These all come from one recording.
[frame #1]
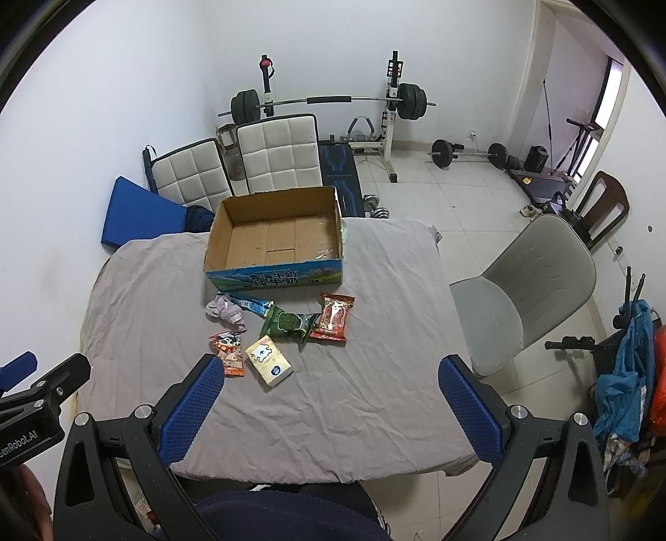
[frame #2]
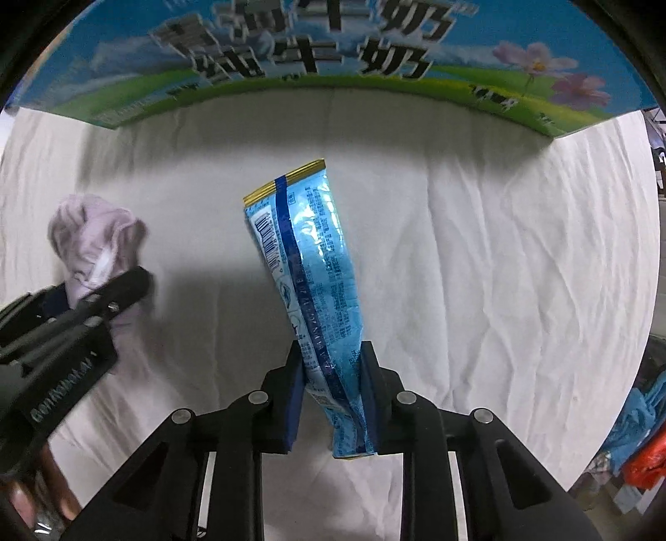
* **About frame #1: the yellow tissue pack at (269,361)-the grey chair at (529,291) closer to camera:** The yellow tissue pack.
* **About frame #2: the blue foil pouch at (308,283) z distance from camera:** 10 centimeters.
